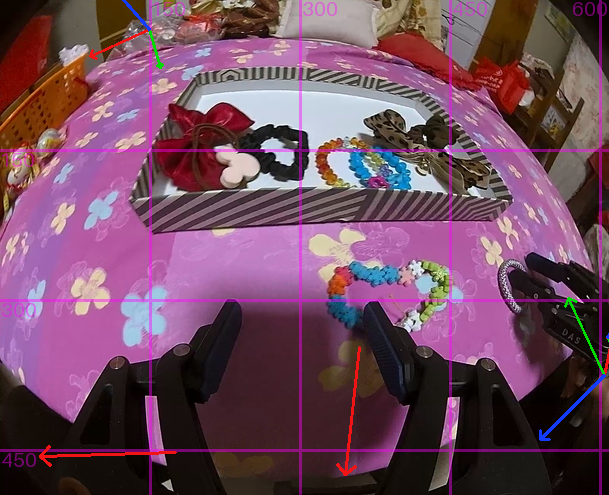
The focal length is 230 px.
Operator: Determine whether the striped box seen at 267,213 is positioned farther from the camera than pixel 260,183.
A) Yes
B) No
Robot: B)
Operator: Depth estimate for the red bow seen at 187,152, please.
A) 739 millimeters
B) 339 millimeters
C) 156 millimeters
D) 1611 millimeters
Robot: C)
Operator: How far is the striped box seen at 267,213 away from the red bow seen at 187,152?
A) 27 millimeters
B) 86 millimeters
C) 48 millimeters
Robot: B)
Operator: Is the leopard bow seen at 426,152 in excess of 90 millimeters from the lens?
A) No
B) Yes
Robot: B)
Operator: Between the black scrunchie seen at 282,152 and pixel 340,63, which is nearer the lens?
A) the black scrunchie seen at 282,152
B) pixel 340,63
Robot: A)
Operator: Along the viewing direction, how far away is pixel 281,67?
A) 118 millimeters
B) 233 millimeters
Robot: B)
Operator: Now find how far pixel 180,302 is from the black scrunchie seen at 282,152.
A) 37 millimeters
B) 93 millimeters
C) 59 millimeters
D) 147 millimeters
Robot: D)
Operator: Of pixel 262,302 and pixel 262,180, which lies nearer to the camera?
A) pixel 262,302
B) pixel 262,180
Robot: A)
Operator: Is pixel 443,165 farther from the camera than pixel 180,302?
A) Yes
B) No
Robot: A)
